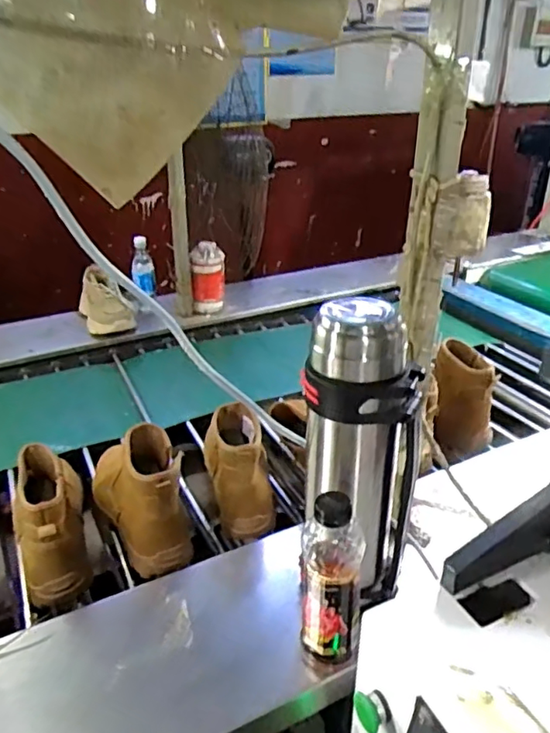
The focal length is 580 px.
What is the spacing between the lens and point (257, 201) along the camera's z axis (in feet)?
5.72

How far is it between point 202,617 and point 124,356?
2.636ft

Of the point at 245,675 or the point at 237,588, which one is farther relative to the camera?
the point at 237,588

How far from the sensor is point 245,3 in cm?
47.6

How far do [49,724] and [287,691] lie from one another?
25.8 cm

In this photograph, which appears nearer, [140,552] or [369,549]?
[369,549]

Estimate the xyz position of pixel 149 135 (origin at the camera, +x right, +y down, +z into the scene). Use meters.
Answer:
(-0.106, -0.195, 0.490)

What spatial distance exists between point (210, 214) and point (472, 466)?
3.871 feet

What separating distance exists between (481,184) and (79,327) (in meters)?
1.20

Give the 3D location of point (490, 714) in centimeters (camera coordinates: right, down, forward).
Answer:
(18.0, 29.1, 48.3)

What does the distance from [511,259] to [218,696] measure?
180.2cm

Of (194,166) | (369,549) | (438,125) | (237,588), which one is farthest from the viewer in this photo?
(194,166)

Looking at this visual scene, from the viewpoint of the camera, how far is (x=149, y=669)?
674 millimetres

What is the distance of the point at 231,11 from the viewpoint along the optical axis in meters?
0.47

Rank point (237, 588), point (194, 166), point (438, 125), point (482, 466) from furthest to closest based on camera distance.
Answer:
point (194, 166) → point (482, 466) → point (237, 588) → point (438, 125)

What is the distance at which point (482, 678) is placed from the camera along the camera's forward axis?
516mm

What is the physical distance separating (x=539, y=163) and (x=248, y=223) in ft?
5.16

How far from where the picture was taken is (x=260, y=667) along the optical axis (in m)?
0.67

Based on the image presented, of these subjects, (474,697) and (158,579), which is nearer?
(474,697)

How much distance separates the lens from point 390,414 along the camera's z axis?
24.88 inches

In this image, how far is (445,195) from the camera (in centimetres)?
66.2

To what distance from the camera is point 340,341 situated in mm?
606

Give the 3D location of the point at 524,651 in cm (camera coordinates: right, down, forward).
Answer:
(23.0, 26.3, 53.4)
